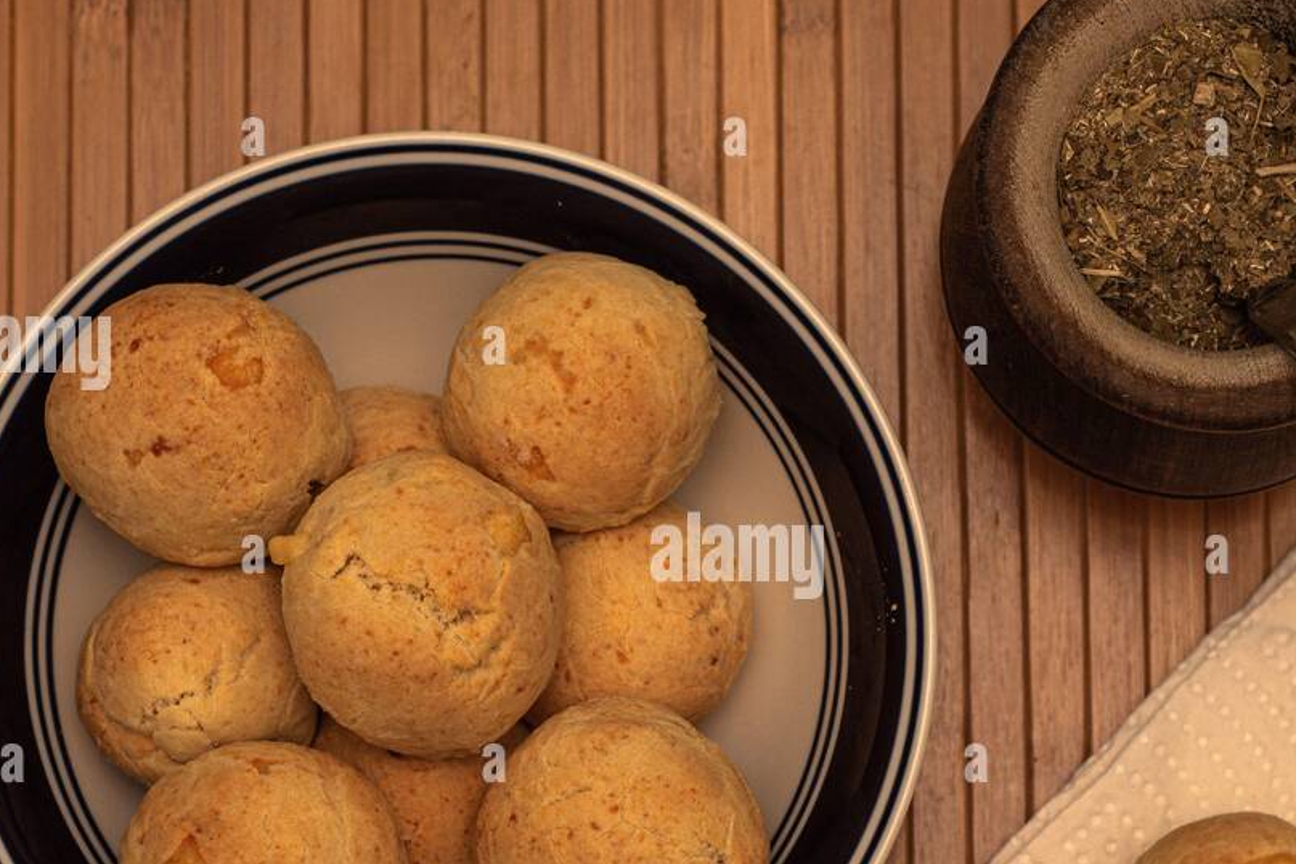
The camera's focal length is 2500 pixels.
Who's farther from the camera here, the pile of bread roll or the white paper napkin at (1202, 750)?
white paper napkin
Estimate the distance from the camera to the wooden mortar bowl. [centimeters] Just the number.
44.0
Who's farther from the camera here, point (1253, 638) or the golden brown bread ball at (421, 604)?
point (1253, 638)
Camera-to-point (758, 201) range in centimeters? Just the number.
50.8
